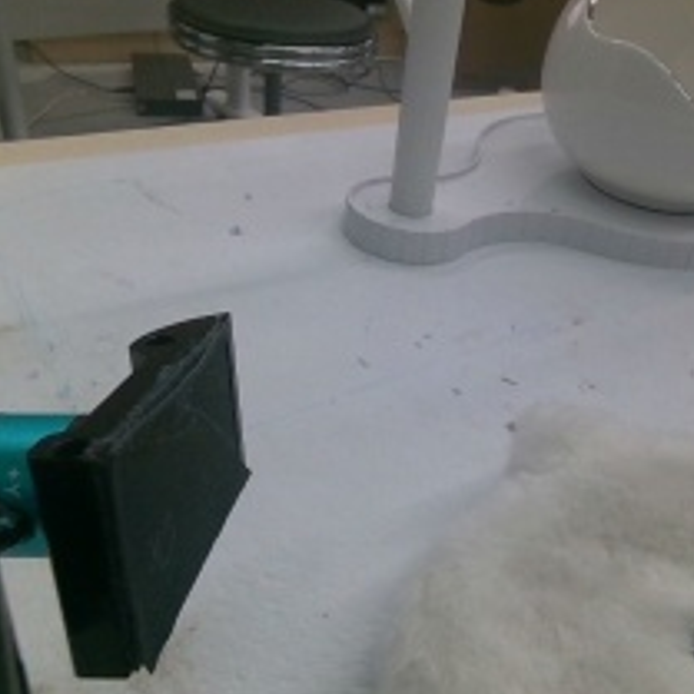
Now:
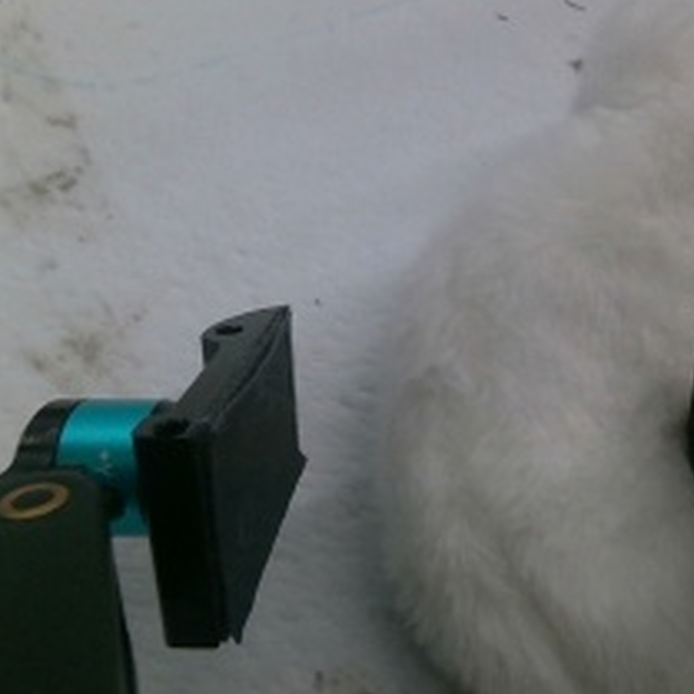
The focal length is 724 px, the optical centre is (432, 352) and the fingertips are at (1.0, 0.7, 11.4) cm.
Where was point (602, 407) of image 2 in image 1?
[533, 682]
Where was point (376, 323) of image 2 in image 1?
[368, 632]
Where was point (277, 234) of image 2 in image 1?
[294, 561]
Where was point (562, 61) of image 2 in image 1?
[500, 424]
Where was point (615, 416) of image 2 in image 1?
[543, 688]
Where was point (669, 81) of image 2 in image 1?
[567, 454]
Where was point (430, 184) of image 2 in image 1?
[406, 521]
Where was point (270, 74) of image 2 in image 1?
[289, 438]
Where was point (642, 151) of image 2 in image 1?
[552, 502]
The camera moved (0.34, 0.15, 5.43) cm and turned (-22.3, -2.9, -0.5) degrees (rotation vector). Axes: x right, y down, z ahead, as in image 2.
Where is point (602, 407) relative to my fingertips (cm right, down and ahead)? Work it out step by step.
Match in image 1: (533, 682)
Lens distortion: small
With the camera's turn undone = (533, 682) rotated by (22.3, 2.9, 0.5) degrees = (559, 382)
Shift in x = 559 - 602 = -43 px
Pixels from centre = 559 - 432 = 127 px
Depth = (focal length × move right - pixels from centre × move ahead) / shift = (724 × 0.34 - 127 × 5.43) / (-43) = (246.16 - 689.61) / (-43) = -443.45 / (-43) = 10.3 cm
Right of the camera = (x - centre x) × depth / focal length = (602 - 432) × 10.3 / 724 = 2.4 cm
Down from the camera = (y - centre y) × depth / focal length = (407 - 352) × 10.3 / 724 = 0.8 cm
From the fingertips = (right, down, depth) - fingertips = (2.4, 0.8, 10.3) - (1.0, 0.7, 11.4) = (1.4, 0.1, -1.1) cm
Would closing now pinch that exact spot? yes
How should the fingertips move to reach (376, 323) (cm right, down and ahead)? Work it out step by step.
Match in image 1: (368, 632)
Lens distortion: small
With the camera's turn undone = (368, 632) rotated by (22.3, 2.9, 0.5) degrees = (407, 337)
Shift in x = 407 - 376 = 31 px
Pixels from centre = 407 - 432 = -25 px
Depth = (focal length × move right - pixels from centre × move ahead) / shift = (724 × 0.34 - (-25) × 5.43) / 31 = (246.16 - (-135.75)) / 31 = 381.91 / 31 = 12.3 cm
Right of the camera = (x - centre x) × depth / focal length = (376 - 432) × 12.3 / 724 = -1.0 cm
Down from the camera = (y - centre y) × depth / focal length = (323 - 352) × 12.3 / 724 = -0.5 cm
From the fingertips = (right, down, depth) - fingertips = (-1.0, -0.5, 12.3) - (1.0, 0.7, 11.4) = (-2.0, -1.2, 0.9) cm
Would closing now pinch that exact spot? maybe
